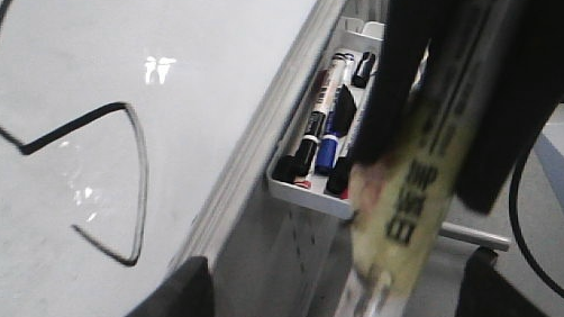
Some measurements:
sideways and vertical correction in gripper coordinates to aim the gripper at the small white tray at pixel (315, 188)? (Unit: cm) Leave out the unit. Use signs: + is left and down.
(1.4, 13.5)

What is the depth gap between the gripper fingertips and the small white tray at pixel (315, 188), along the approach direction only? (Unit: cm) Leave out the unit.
33.8

